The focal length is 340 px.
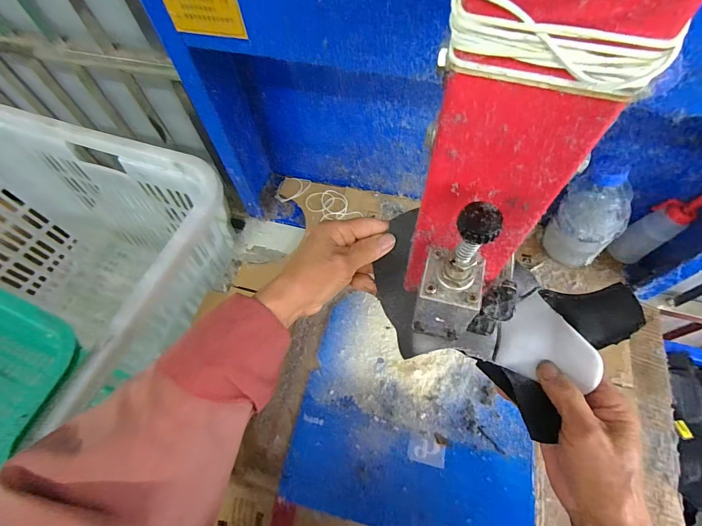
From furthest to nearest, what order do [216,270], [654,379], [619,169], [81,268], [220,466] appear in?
[81,268], [216,270], [654,379], [619,169], [220,466]

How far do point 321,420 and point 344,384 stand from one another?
0.055 meters

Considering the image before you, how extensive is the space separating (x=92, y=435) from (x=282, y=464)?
0.247m

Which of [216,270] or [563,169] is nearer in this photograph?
[563,169]

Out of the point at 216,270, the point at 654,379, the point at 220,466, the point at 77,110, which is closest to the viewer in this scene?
the point at 220,466

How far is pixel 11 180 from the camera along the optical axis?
0.701 m

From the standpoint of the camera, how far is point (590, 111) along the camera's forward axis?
0.114m

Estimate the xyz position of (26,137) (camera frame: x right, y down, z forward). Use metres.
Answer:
(-0.605, -0.235, 0.632)

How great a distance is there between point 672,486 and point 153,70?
99.5cm

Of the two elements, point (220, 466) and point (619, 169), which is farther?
point (619, 169)

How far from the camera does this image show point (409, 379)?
468mm

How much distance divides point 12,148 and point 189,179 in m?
0.419

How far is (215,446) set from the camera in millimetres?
285

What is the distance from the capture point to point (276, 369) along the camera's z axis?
1.029 feet

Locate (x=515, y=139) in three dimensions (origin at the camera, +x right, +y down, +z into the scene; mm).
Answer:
(64, -48, 131)

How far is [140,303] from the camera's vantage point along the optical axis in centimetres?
42.9

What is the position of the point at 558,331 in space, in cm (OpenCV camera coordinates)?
(18.4, 6.1, 29.9)

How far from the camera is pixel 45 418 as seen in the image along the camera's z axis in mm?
353

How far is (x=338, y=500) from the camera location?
16.39 inches

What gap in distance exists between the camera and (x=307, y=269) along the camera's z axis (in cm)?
31.0

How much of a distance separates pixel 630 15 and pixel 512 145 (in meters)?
0.049

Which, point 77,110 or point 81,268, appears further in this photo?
point 81,268

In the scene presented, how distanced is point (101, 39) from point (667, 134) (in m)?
0.813
